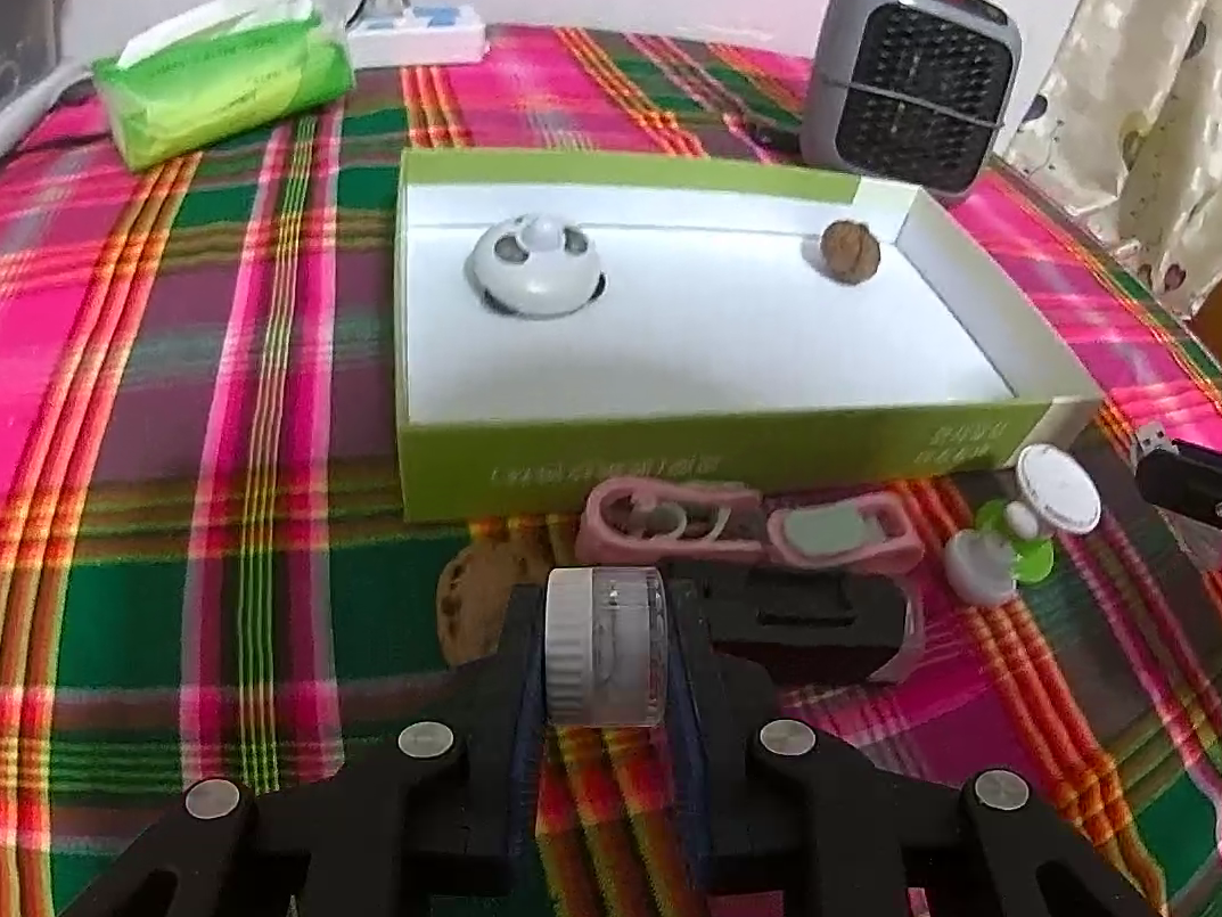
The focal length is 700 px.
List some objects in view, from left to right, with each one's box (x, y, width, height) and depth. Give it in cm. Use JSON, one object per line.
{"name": "white power strip", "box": [347, 6, 139, 67], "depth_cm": 40.0}
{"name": "green white cardboard box", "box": [395, 149, 706, 373], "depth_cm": 25.6}
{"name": "round brown cookie", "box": [436, 535, 116, 131], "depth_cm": 16.4}
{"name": "white round massager", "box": [467, 215, 135, 104], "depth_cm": 23.2}

